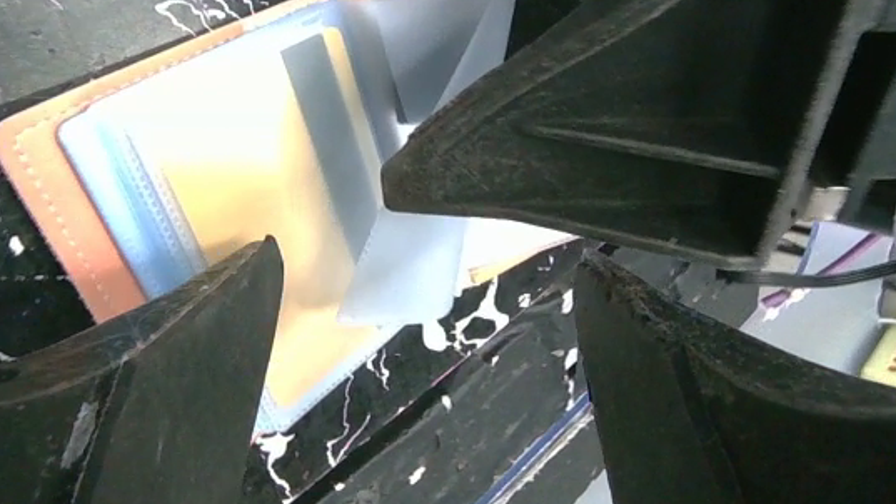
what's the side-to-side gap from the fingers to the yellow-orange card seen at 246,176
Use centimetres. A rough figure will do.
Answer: Left by 4 cm
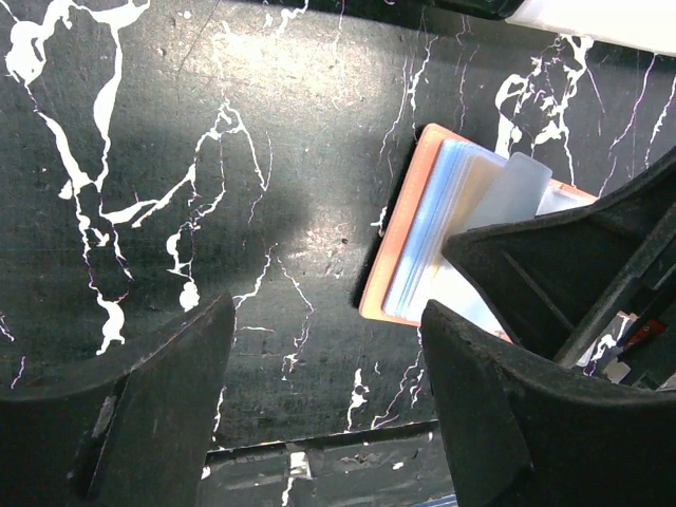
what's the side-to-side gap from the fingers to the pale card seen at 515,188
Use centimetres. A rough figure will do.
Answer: Right by 10 cm
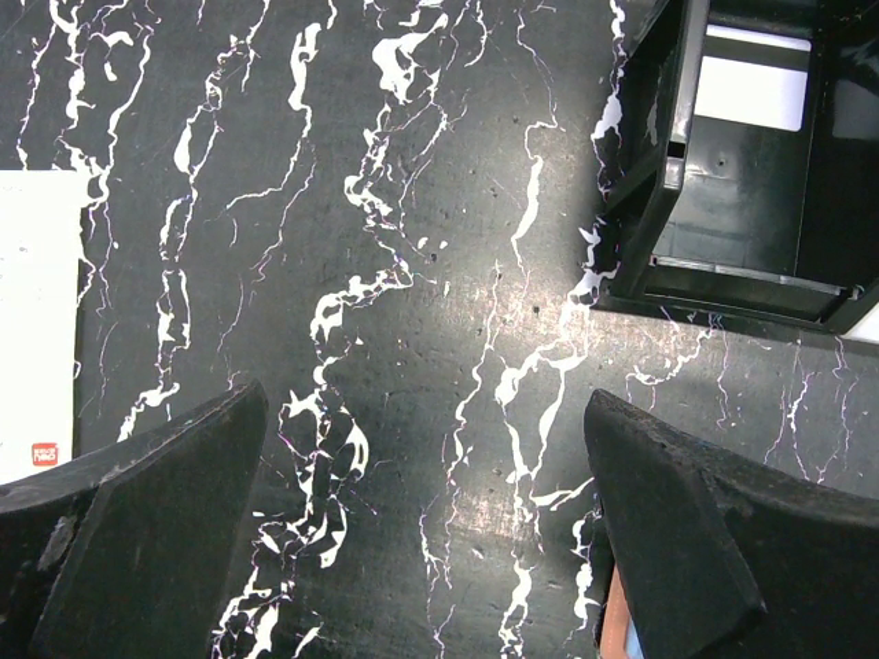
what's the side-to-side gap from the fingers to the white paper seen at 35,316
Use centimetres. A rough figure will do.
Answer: Left by 22 cm
